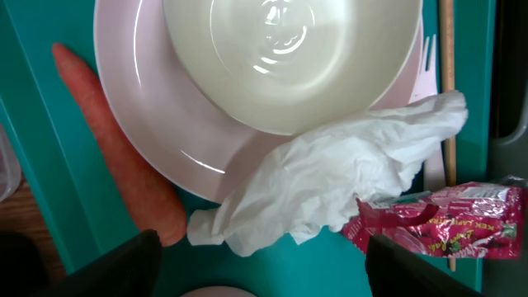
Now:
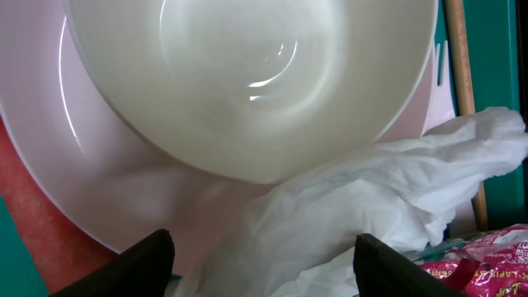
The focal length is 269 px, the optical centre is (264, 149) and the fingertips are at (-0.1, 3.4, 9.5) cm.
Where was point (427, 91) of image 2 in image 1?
[414, 74]
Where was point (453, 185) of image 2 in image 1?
[418, 143]
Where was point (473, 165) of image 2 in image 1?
[427, 128]
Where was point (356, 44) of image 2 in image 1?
[361, 36]
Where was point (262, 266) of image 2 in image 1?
[285, 188]
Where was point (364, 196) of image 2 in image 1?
[356, 149]
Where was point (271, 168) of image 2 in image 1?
[291, 124]
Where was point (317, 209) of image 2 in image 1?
[324, 152]
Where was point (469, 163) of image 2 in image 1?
[425, 126]
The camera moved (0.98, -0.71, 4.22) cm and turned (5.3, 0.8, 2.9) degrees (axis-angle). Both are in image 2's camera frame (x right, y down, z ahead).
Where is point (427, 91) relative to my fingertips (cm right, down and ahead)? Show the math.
Same point in image 1: (414, 74)
Lens distortion: small
Corrected for the turn = (414, 74) rotated by (-5.3, -0.8, -2.9) degrees = (403, 94)
Disparity in x = 403 − 427 = -24 px
Pixels from centre = 403 − 264 = 139 px
Depth = (focal length × move right − pixels from centre × move ahead) / disparity = (269 × 0.98 − 139 × 4.22) / (-24) = (263.62 − 586.58) / (-24) = -322.96 / (-24) = 13.5 cm
Right of the camera = (x − centre x) × depth / focal length = (427 − 264) × 13.5 / 269 = 8.2 cm
Down from the camera = (y − centre y) × depth / focal length = (91 − 149) × 13.5 / 269 = -2.9 cm
Offset = (right, down, depth) − fingertips = (8.2, -2.9, 13.5) − (-0.1, 3.4, 9.5) = (8.3, -6.3, 4.0) cm
Between the fingers? no
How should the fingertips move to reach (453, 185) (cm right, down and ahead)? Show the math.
Same point in image 1: (418, 143)
Lens distortion: small
Corrected for the turn = (418, 143) rotated by (-5.3, -0.8, -2.9) degrees = (413, 160)
Disparity in x = 413 − 453 = -40 px
Pixels from centre = 413 − 264 = 149 px
Depth = (focal length × move right − pixels from centre × move ahead) / disparity = (269 × 0.98 − 149 × 4.22) / (-40) = (263.62 − 628.78) / (-40) = -365.16 / (-40) = 9.1 cm
Right of the camera = (x − centre x) × depth / focal length = (453 − 264) × 9.1 / 269 = 6.4 cm
Down from the camera = (y − centre y) × depth / focal length = (185 − 149) × 9.1 / 269 = 1.2 cm
Offset = (right, down, depth) − fingertips = (6.4, 1.2, 9.1) − (-0.1, 3.4, 9.5) = (6.5, -2.2, -0.4) cm
Between the fingers? no
